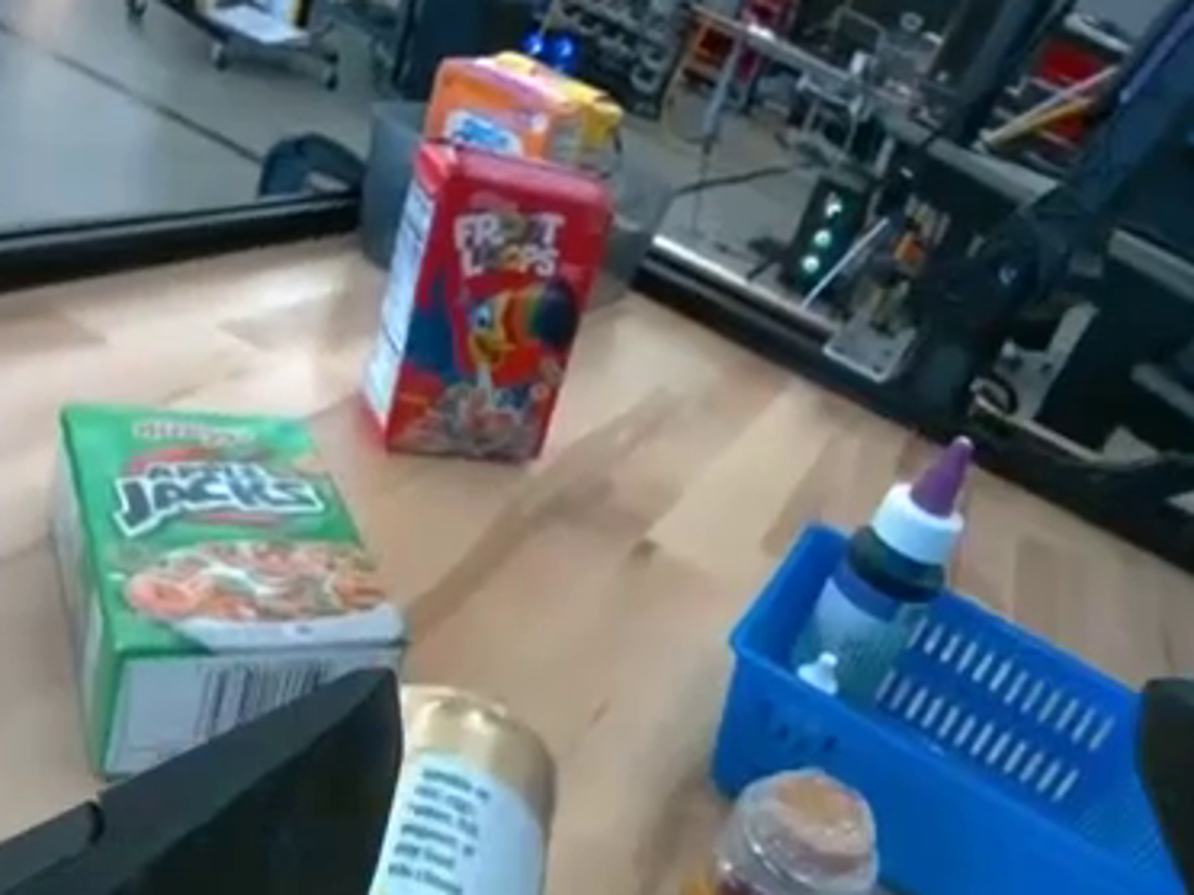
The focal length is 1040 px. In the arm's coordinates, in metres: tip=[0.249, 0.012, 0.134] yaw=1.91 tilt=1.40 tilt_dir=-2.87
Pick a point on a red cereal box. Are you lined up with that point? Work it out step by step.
Red cereal box: at (486, 303)
Going straight down, the gripper lands: below the image
Offset right in the image ≈ -0.064 m
Offset up in the image ≈ 0.385 m
Image right, in the arm's axes = (cos(yaw), sin(yaw)) = (cos(1.91), sin(1.91)) = (-0.333, 0.943)
Image up, in the arm's axes = (-sin(yaw), cos(yaw)) = (-0.943, -0.333)
Move = offset right × image right + offset up × image up = -0.064 × (-0.333, 0.943) + 0.385 × (-0.943, -0.333) = (-0.342, -0.189) m
New position = tip + move = (0.249, 0.012) + (-0.342, -0.189) = (-0.093, -0.177) m
Distance to move = √((-0.342)² + (-0.189)²) = 0.391 m
Lined up (within 0.02 m)? 0.391 ≥ 0.02, so no
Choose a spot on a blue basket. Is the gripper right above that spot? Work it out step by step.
Blue basket: at (993, 752)
Going straight down, the gripper lands: below the image
Offset right in the image ≈ 0.205 m
Offset up in the image ≈ 0.261 m
Image right, in the arm's axes = (cos(yaw), sin(yaw)) = (cos(1.91), sin(1.91)) = (-0.333, 0.943)
Image up, in the arm's axes = (-sin(yaw), cos(yaw)) = (-0.943, -0.333)
Move = offset right × image right + offset up × image up = 0.205 × (-0.333, 0.943) + 0.261 × (-0.943, -0.333) = (-0.314, 0.106) m
New position = tip + move = (0.249, 0.012) + (-0.314, 0.106) = (-0.065, 0.118) m
Distance to move = √((-0.314)² + 0.106²) = 0.331 m
Lined up (within 0.02 m)? 0.331 ≥ 0.02, so no
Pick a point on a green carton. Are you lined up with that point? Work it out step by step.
Green carton: at (223, 575)
Going straight down, the gripper lands: below the image
Offset right in the image ≈ -0.103 m
Offset up in the image ≈ 0.177 m
Image right, in the arm's axes = (cos(yaw), sin(yaw)) = (cos(1.91), sin(1.91)) = (-0.333, 0.943)
Image up, in the arm's axes = (-sin(yaw), cos(yaw)) = (-0.943, -0.333)
Move = offset right × image right + offset up × image up = -0.103 × (-0.333, 0.943) + 0.177 × (-0.943, -0.333) = (-0.133, -0.156) m
New position = tip + move = (0.249, 0.012) + (-0.133, -0.156) = (0.116, -0.144) m
Distance to move = √((-0.133)² + (-0.156)²) = 0.205 m
Lined up (within 0.02 m)? 0.205 ≥ 0.02, so no
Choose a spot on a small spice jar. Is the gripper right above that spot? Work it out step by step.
Small spice jar: at (768, 880)
Going straight down, the gripper lands: below the image
Offset right in the image ≈ 0.071 m
Offset up in the image ≈ 0.116 m
Image right, in the arm's axes = (cos(yaw), sin(yaw)) = (cos(1.91), sin(1.91)) = (-0.333, 0.943)
Image up, in the arm's axes = (-sin(yaw), cos(yaw)) = (-0.943, -0.333)
Move = offset right × image right + offset up × image up = 0.071 × (-0.333, 0.943) + 0.116 × (-0.943, -0.333) = (-0.133, 0.028) m
New position = tip + move = (0.249, 0.012) + (-0.133, 0.028) = (0.116, 0.040) m
Distance to move = √((-0.133)² + 0.028²) = 0.136 m
Lined up (within 0.02 m)? 0.136 ≥ 0.02, so no
